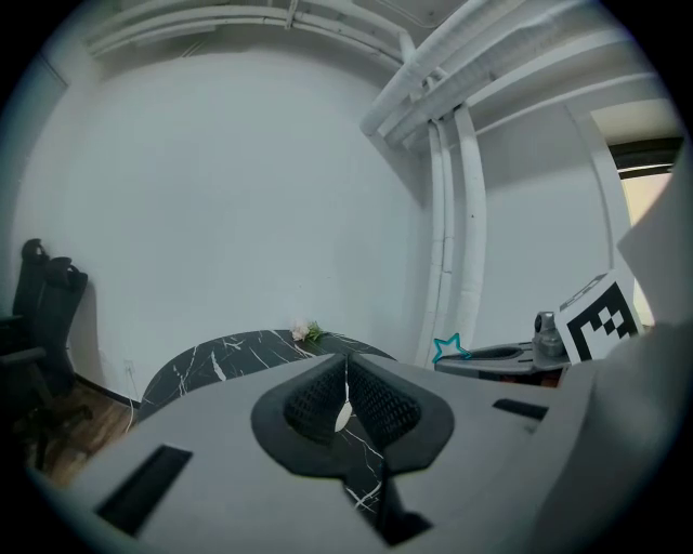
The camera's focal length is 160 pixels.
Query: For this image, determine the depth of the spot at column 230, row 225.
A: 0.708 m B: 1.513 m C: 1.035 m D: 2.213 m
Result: A: 0.708 m
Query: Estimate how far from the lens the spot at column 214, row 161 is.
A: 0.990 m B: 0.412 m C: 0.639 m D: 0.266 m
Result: C: 0.639 m
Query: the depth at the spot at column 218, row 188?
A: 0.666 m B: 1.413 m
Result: A: 0.666 m
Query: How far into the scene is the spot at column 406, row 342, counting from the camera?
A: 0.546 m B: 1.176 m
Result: B: 1.176 m
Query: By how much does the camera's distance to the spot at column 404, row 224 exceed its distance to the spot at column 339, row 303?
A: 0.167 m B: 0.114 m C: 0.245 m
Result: A: 0.167 m
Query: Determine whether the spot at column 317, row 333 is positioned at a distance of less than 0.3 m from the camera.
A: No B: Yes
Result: A: No
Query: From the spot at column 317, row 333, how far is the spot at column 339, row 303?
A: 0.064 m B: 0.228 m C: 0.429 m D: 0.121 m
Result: B: 0.228 m
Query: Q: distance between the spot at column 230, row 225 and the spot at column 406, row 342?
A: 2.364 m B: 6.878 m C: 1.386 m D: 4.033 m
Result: C: 1.386 m
